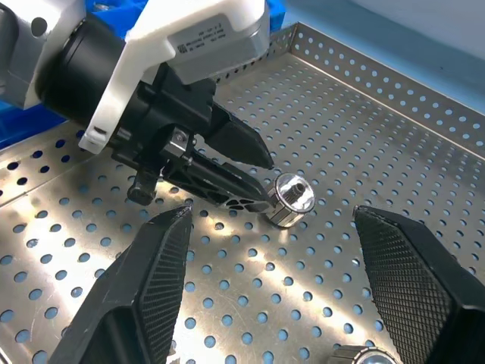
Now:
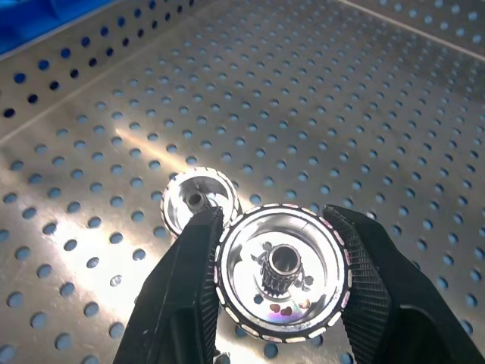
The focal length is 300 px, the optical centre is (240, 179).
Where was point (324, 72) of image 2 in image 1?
[328, 142]
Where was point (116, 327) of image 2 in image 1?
hidden
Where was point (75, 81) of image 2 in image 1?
hidden
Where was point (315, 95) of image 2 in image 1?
[319, 160]
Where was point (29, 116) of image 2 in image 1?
hidden
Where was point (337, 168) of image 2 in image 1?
[332, 221]
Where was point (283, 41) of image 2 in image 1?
[297, 113]
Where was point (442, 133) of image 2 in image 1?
[419, 202]
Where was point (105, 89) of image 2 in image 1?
hidden
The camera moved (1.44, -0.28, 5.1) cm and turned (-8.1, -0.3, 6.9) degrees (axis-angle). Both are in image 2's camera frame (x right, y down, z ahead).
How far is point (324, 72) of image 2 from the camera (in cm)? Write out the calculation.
Same point in image 1: (328, 142)
Lens distortion: small
With the camera's turn undone = (328, 142) rotated by (8.1, 0.3, -6.9) degrees = (325, 87)
Parallax in y = 87 - 72 = 15 px
Pixels from centre = 87 - 179 = -92 px
Depth = (focal length * move down - pixels from centre * move ahead) / parallax = (300 * (-0.28) - (-92) * 5.1) / 15 = (-84 - (-469.2)) / 15 = 385.2 / 15 = 25.7 cm
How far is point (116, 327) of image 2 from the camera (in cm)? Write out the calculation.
Same point in image 1: hidden, so can't triangulate
Estimated depth ~ 13.6 cm
